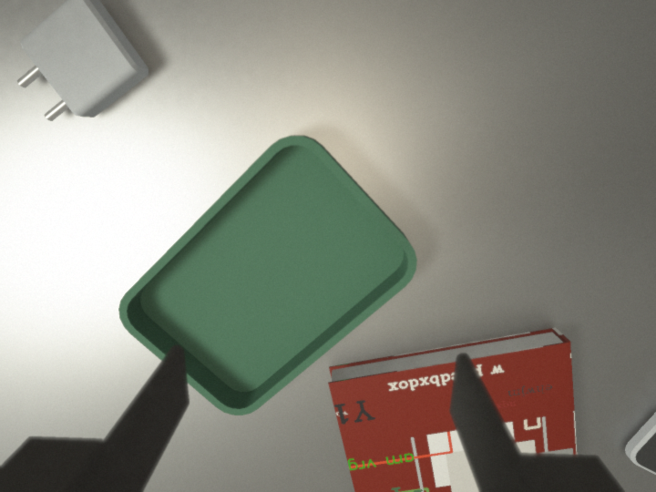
Question: What's the range from the camera to the surface at (x=400, y=363)?
(A) 9.4 inches
(B) 5.7 inches
Answer: A

Question: Camera distance of the tray @ (x=270, y=276)?
(A) 2.6 inches
(B) 9.1 inches
(C) 16.9 inches
(D) 4.9 inches
Answer: B

Question: Quick one: depth of the surface at (x=33, y=5)?
(A) 12.2 inches
(B) 7.8 inches
Answer: B

